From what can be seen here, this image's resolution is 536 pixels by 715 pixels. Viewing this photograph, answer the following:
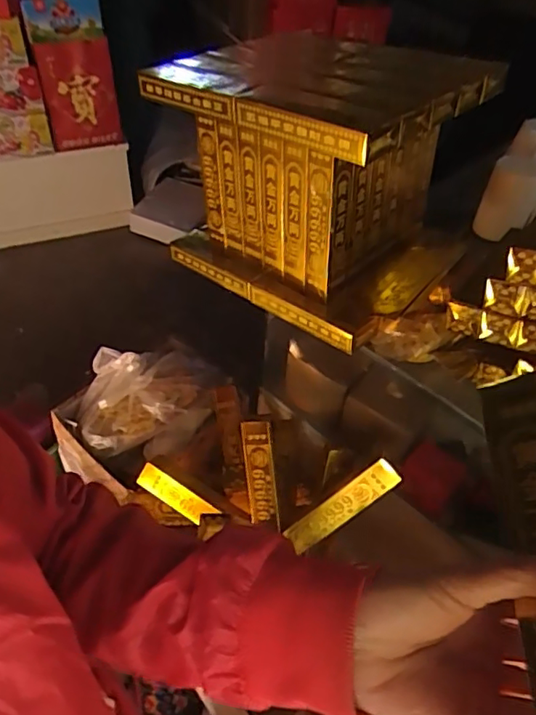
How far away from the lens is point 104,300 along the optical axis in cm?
228.6

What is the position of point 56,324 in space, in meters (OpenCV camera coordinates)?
(-0.856, -0.134, 2.224)

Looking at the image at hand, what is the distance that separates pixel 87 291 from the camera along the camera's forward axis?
2.321 metres

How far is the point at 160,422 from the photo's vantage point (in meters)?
0.994

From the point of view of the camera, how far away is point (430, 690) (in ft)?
0.874

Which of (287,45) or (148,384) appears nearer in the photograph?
(287,45)

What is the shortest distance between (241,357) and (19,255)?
1055mm

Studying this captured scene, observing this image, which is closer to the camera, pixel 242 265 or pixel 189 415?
pixel 242 265

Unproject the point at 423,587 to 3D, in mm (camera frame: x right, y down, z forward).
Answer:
(76, 112, 267)

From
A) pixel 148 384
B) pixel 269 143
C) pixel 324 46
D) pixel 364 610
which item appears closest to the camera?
pixel 364 610

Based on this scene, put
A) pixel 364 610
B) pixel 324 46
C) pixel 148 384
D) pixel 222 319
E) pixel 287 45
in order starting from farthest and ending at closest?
pixel 222 319, pixel 148 384, pixel 287 45, pixel 324 46, pixel 364 610

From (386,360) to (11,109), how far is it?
5.733 ft

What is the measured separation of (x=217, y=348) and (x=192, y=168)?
0.922 metres

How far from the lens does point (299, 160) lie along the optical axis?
681 mm

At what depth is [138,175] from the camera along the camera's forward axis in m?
2.619

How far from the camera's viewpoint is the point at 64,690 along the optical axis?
0.225 m

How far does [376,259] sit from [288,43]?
38.8 cm

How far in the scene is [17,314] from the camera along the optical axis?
2186 mm

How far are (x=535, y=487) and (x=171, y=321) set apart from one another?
197.9cm

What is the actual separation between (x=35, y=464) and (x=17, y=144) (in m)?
1.971

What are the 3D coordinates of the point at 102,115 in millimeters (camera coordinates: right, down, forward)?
(-615, -895, 2037)

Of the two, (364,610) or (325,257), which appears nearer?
(364,610)

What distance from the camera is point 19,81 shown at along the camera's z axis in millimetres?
1841
